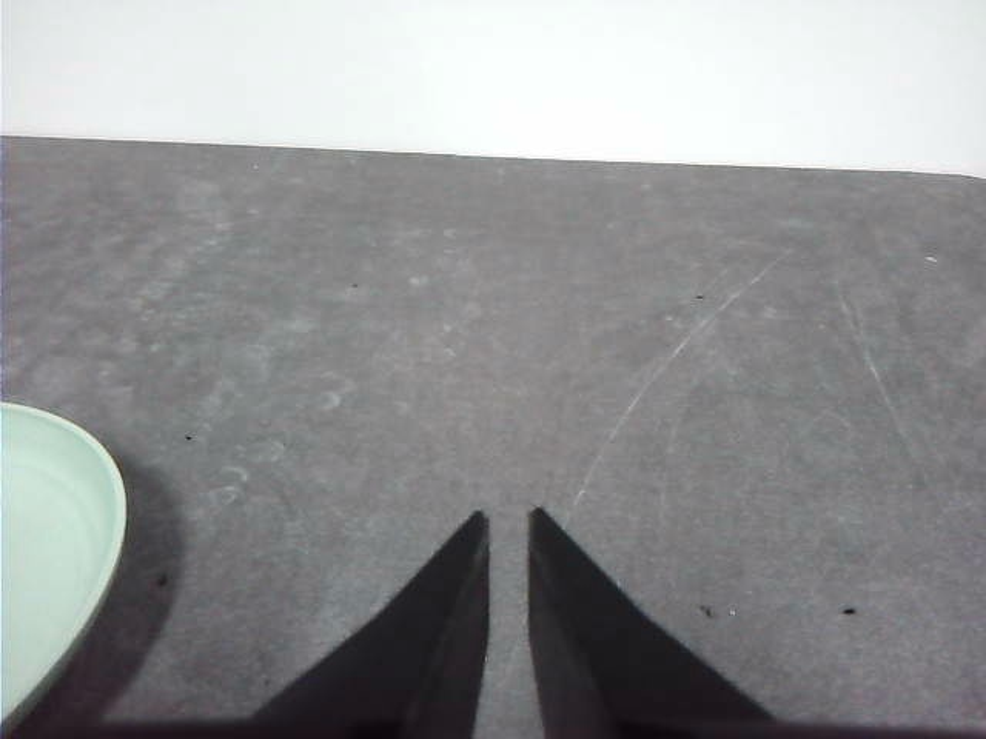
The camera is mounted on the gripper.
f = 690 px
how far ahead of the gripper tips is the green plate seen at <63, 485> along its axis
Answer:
135 millimetres
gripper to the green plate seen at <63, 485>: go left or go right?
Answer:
Left
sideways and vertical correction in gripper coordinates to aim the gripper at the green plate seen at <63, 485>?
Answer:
174 millimetres left and 70 millimetres down
